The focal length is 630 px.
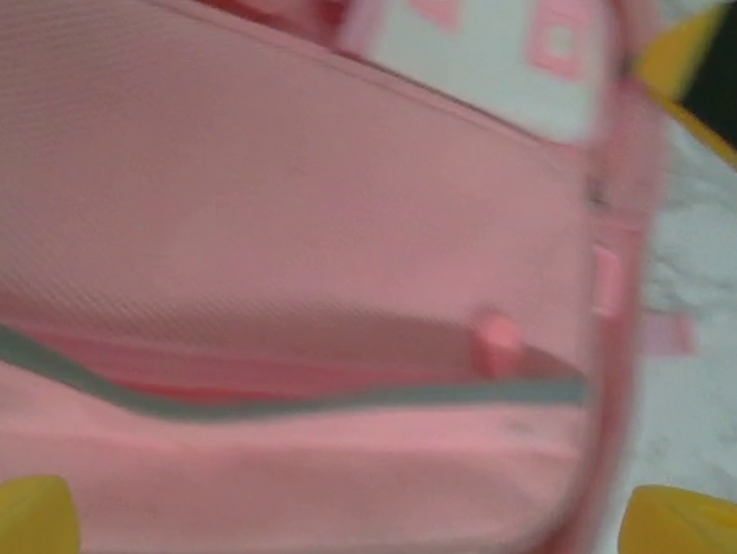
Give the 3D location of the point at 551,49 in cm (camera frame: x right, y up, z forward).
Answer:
(7.1, 8.8, 25.6)

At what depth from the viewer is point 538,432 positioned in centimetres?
21.9

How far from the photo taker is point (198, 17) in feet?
0.598

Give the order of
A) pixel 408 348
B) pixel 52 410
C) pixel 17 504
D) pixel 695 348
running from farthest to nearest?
pixel 695 348 → pixel 408 348 → pixel 52 410 → pixel 17 504

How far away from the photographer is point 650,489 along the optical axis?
88 mm

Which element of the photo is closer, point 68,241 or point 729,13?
point 68,241

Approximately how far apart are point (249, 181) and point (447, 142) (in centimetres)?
7.7

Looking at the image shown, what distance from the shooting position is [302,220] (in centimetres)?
19.0

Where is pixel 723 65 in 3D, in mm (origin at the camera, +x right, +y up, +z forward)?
(124, 73, 229)

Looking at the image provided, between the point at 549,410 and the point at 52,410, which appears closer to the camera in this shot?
the point at 52,410

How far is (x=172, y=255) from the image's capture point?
17.2 centimetres

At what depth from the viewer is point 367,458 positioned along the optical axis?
0.190 metres

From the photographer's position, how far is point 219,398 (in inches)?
6.90

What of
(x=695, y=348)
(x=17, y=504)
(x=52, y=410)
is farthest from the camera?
(x=695, y=348)

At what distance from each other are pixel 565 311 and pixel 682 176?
251 millimetres

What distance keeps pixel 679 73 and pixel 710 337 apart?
0.253 meters

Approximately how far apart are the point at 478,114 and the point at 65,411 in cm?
16.9

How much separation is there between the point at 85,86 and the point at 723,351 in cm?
43.3

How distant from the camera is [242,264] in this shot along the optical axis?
7.10 inches

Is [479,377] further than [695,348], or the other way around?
[695,348]

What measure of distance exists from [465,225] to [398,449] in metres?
0.081

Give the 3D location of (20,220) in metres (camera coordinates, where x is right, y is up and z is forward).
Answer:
(-0.087, 0.014, 0.155)

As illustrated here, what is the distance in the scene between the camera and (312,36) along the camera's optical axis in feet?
0.668
